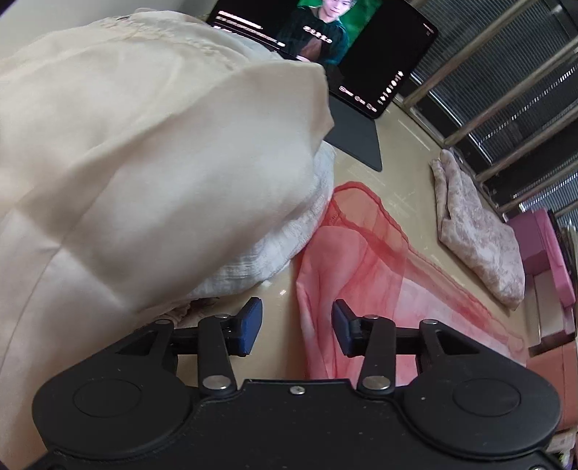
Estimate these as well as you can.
What's the spatial distance between the spot at pixel (201, 241) and the dark cover near (359, 140)? [cm] A rough figure will do. Return JSON. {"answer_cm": 29}
How much extra depth does the folded pale pink floral cloth near (476, 231) have over the spot at pixel (454, 305)? [cm] A rough figure will do. Return JSON. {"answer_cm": 7}
distance from camera to the spot at pixel (417, 104)? [cm] A rough figure will do. Return JSON. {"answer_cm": 50}
